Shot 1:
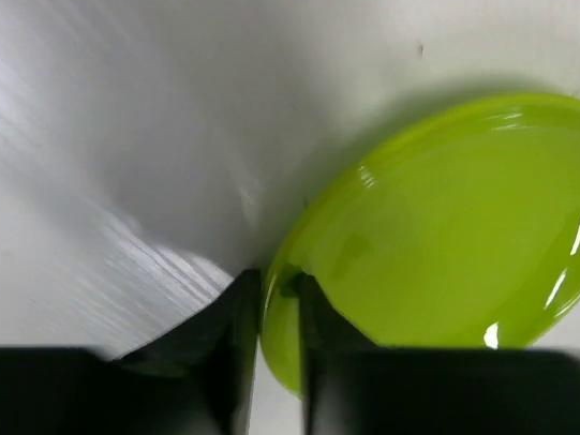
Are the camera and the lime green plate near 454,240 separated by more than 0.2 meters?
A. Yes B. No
B
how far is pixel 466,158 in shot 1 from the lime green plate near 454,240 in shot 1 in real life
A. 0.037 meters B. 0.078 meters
A
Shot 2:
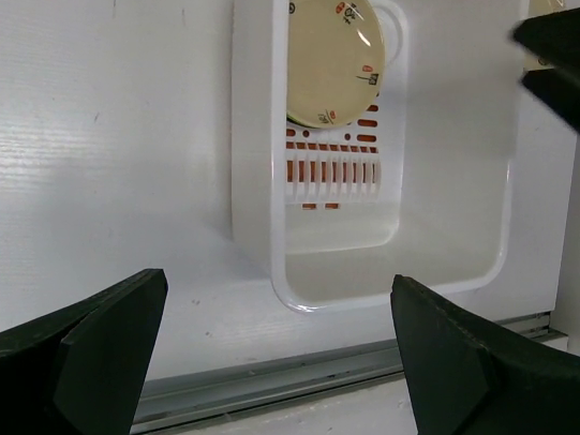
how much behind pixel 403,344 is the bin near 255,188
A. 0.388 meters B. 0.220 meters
B
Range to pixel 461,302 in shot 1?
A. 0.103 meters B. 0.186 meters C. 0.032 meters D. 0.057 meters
B
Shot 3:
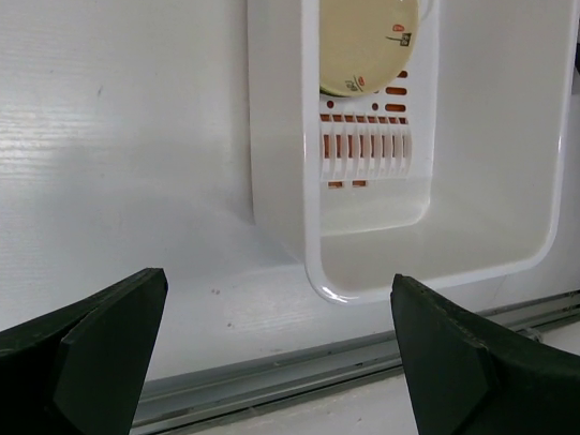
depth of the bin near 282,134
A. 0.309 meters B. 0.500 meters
A
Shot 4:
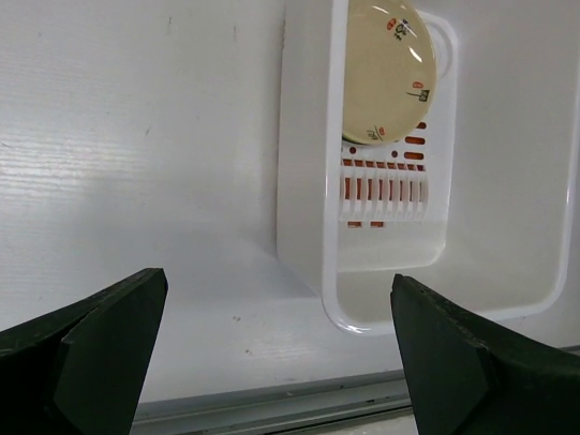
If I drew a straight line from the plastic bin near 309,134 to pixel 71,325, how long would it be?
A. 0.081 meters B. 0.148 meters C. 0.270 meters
C
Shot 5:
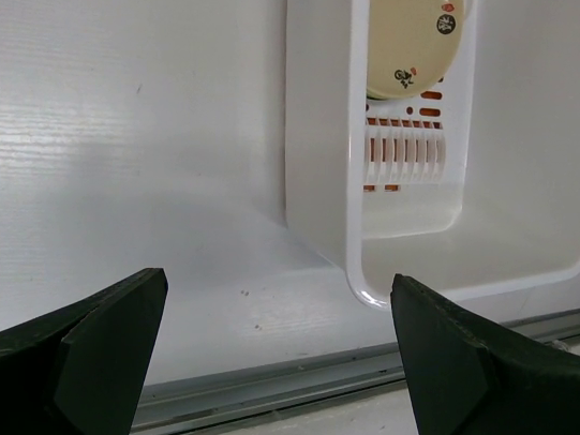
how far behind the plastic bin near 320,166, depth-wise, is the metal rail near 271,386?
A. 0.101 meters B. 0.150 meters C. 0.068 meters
B
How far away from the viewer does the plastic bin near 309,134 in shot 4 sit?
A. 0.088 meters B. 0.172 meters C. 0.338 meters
C
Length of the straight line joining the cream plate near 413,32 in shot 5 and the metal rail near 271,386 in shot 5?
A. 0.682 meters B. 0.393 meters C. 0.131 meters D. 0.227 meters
B
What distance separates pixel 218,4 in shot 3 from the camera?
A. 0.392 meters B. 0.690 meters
A
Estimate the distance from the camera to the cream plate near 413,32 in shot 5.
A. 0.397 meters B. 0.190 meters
A
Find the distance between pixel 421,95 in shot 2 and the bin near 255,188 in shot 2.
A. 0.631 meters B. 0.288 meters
B
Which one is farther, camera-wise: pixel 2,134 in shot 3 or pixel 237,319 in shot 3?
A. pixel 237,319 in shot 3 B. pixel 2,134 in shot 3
A
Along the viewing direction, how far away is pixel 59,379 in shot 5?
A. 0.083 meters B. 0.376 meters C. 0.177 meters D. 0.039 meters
A
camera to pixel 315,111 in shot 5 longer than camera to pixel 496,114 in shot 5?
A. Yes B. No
B
